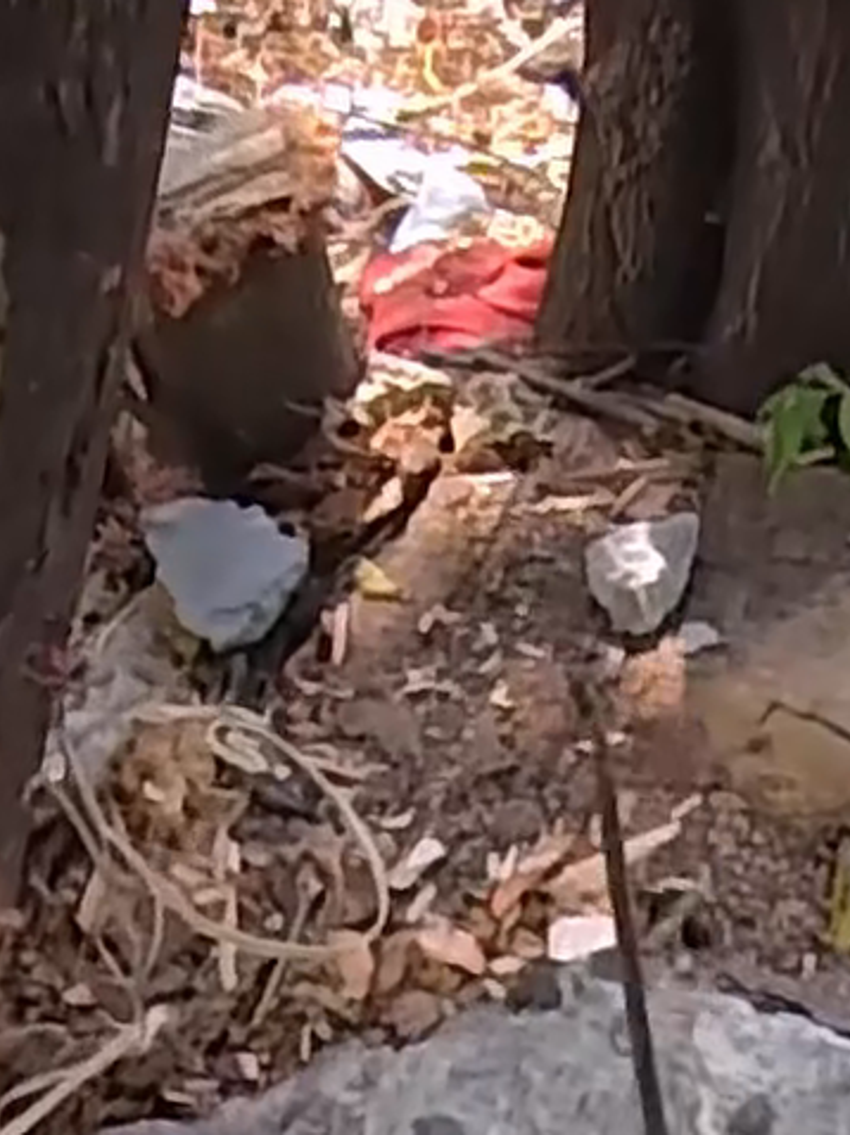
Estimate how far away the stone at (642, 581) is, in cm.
67.0
